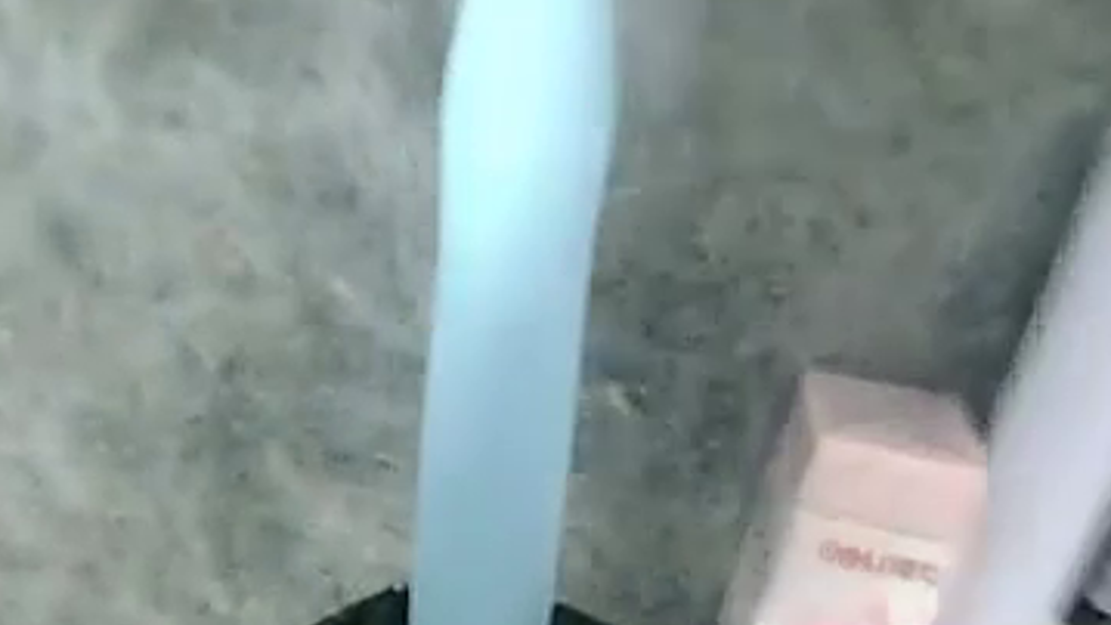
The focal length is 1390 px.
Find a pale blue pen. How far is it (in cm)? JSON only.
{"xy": [505, 239], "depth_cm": 10.2}
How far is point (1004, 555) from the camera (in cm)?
12.9
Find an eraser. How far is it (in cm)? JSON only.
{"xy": [852, 564], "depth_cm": 12.7}
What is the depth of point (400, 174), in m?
0.130
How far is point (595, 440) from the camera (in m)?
0.141
